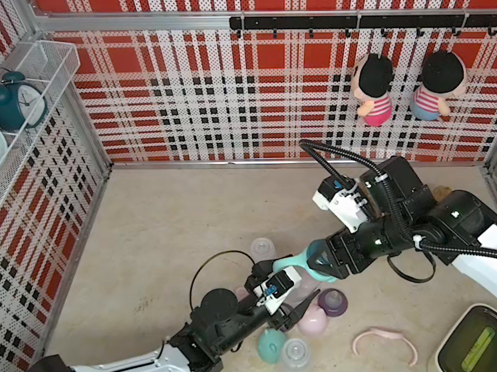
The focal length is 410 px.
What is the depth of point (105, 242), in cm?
108.2
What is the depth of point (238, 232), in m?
1.09
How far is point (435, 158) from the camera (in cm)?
127.4
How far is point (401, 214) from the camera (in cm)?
52.1
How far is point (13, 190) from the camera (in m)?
0.86
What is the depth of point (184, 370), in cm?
59.1
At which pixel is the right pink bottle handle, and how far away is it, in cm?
(385, 333), 84.9 cm
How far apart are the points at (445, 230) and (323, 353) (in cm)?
51.6
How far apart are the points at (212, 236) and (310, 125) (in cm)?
43.2
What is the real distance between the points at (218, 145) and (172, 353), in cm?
76.5
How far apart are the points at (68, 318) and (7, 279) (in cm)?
16.2
